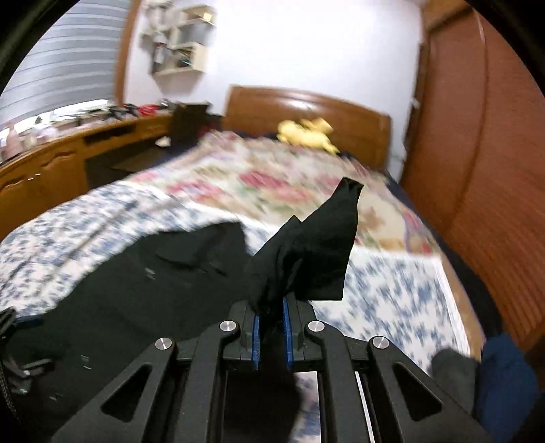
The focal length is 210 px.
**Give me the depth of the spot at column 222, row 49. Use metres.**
1.372 metres

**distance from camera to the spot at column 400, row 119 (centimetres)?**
133.6 centimetres

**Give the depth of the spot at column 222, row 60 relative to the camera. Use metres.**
1.426 metres

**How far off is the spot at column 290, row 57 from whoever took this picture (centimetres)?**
132.5 centimetres

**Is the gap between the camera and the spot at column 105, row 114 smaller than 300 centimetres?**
Yes

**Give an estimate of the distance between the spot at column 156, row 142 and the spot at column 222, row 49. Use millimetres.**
1040 millimetres

